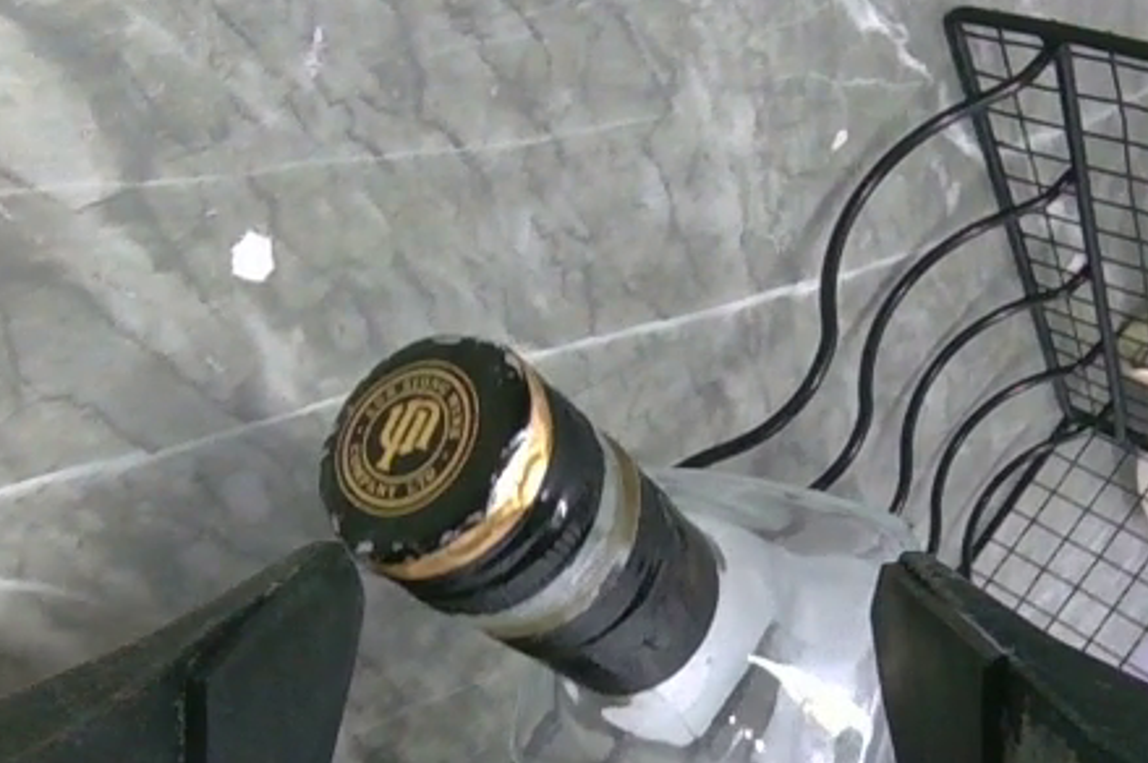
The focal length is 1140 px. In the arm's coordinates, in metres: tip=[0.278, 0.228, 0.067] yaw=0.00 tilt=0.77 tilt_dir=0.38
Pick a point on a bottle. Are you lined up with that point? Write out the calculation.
Bottle: at (681, 584)
Going straight down, the gripper lands at: (614, 570)
Offset right in the image: about 0.006 m
Offset up in the image: about -0.001 m
Image right, in the arm's axes = (cos(yaw), sin(yaw)) = (cos(0.00), sin(0.00)) = (1.000, 0.000)
Image up, in the arm's axes = (-sin(yaw), cos(yaw)) = (0.000, 1.000)
Move = offset right * image right + offset up * image up = 0.006 * (1.000, 0.000) + (-0.001) * (0.000, 1.000) = (0.006, -0.001) m
Goal = tip + move = (0.278, 0.228) + (0.006, -0.001) = (0.284, 0.227) m
Length of the move = sqrt(0.006^2 + (-0.001)^2) = 0.006 m
Lined up (within 0.02 m)? 0.006 < 0.02, so yes
